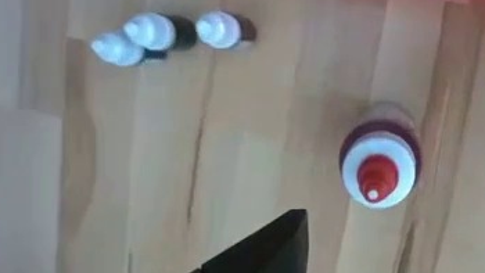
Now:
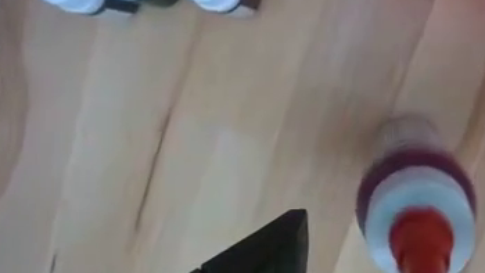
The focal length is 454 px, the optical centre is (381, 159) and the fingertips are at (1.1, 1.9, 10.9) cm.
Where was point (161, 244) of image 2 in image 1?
[209, 230]
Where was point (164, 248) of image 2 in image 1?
[211, 233]
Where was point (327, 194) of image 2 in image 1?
[330, 171]
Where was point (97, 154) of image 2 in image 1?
[151, 168]
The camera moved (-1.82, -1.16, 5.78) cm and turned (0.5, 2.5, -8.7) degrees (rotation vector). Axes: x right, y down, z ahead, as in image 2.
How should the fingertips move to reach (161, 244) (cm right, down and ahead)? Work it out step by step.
Match in image 1: (209, 230)
Lens distortion: small
Without the rotation = (209, 230) rotated by (-0.5, -2.5, 8.7) degrees = (176, 206)
Parallax in y = 206 - 244 = -38 px
Pixels from centre = 206 - 159 = 47 px
Depth = (focal length * move down - pixels from centre * move ahead) / parallax = (454 * (-1.16) - 47 * 5.78) / (-38) = (-526.64 - 271.66) / (-38) = -798.3 / (-38) = 21.0 cm
Right of the camera = (x - centre x) * depth / focal length = (161 - 381) * 21.0 / 454 = -10.2 cm
Down from the camera = (y - centre y) * depth / focal length = (244 - 159) * 21.0 / 454 = 3.9 cm
From the fingertips = (right, down, depth) - fingertips = (-10.2, 3.9, 21.0) - (1.1, 1.9, 10.9) = (-11.3, 2.0, 10.1) cm
Is that point where the fingertips would close? no
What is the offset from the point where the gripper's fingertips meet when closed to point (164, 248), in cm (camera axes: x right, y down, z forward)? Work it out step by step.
Match in image 1: (211, 233)
Lens distortion: small
Without the rotation = (211, 233) rotated by (-0.5, -2.5, 8.7) degrees = (178, 210)
Parallax in y = 210 - 248 = -38 px
Pixels from centre = 210 - 159 = 51 px
Depth = (focal length * move down - pixels from centre * move ahead) / parallax = (454 * (-1.16) - 51 * 5.78) / (-38) = (-526.64 - 294.78) / (-38) = -821.42 / (-38) = 21.6 cm
Right of the camera = (x - centre x) * depth / focal length = (164 - 381) * 21.6 / 454 = -10.3 cm
Down from the camera = (y - centre y) * depth / focal length = (248 - 159) * 21.6 / 454 = 4.2 cm
From the fingertips = (right, down, depth) - fingertips = (-10.3, 4.2, 21.6) - (1.1, 1.9, 10.9) = (-11.4, 2.3, 10.7) cm
Is that point where the fingertips would close? no
